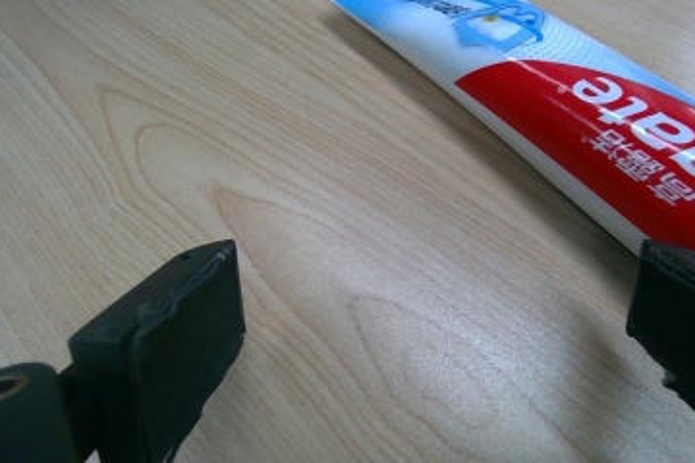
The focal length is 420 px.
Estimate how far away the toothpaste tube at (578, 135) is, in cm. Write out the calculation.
True size: about 3.8 cm
Endpoints: (552, 181), (624, 58)
Apparent size = sqrt((624 - 552)^2 + (181 - 58)^2) = 143 px
Distance from the camera = focal length * true size / apparent size = 420 * 3.8 / 143 = 11.2 cm
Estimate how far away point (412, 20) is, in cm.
14.2
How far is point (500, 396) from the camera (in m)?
0.10
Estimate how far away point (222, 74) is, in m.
0.16
